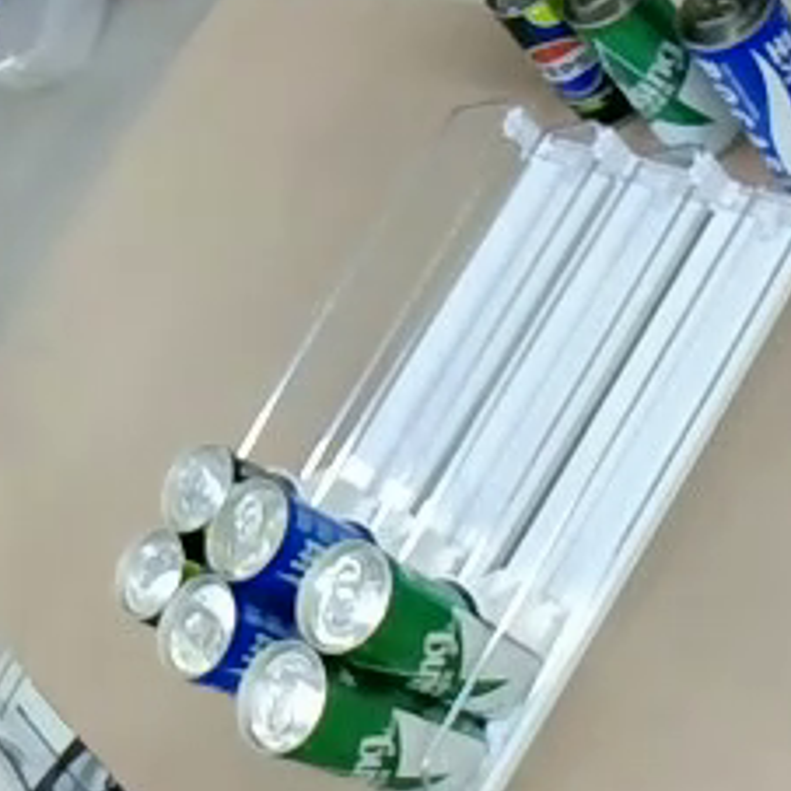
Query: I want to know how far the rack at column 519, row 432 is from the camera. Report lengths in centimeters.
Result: Around 71.2 centimeters.
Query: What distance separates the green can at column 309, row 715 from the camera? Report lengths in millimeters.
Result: Roughly 537 millimeters from the viewpoint.
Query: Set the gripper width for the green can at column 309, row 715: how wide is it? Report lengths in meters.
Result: Roughly 0.044 meters.
